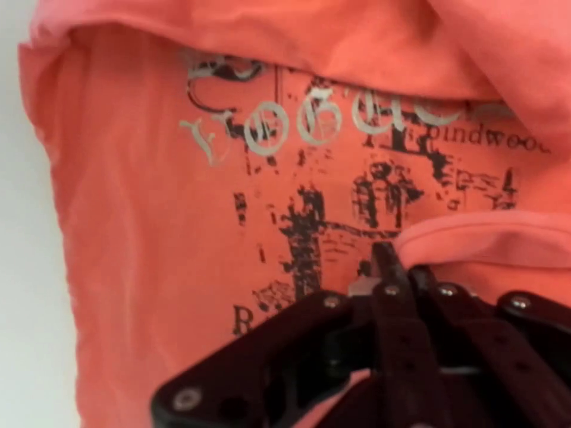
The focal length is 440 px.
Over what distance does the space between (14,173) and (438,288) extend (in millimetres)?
264

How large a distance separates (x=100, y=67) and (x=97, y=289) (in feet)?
0.421

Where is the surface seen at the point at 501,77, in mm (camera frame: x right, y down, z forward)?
(78, -49, 153)

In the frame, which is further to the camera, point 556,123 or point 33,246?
point 33,246

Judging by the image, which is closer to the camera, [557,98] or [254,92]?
[557,98]

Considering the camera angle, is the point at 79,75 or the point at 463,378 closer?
the point at 463,378

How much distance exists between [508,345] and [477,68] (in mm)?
117

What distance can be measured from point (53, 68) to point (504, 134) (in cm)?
21.6

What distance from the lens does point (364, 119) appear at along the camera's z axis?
7.48 inches

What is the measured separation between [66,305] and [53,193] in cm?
8.3

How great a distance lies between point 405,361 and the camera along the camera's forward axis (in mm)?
89

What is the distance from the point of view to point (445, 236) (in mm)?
163

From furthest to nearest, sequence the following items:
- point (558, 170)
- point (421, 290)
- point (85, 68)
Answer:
point (85, 68) → point (558, 170) → point (421, 290)

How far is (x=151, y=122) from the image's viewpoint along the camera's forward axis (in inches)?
8.95

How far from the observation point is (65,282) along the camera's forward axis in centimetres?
29.0

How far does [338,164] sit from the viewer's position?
0.648 feet

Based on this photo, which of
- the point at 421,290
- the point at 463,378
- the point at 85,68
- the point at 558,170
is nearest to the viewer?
the point at 463,378

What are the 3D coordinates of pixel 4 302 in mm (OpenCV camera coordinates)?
(-193, 61, 313)

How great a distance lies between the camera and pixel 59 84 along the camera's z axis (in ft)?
0.757

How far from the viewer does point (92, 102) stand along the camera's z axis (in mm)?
234

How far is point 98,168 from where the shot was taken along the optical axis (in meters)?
0.243

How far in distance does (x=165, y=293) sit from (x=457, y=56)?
19.1 centimetres

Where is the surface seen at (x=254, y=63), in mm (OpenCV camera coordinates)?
(-14, -69, 200)
